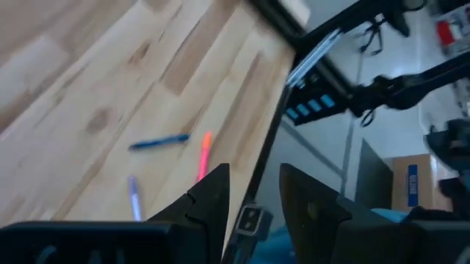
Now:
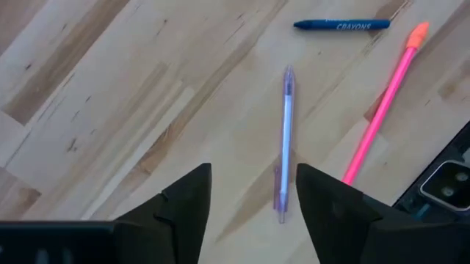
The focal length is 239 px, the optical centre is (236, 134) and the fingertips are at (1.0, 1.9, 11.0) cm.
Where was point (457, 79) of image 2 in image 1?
[236, 158]
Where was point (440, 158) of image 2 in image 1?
[243, 204]
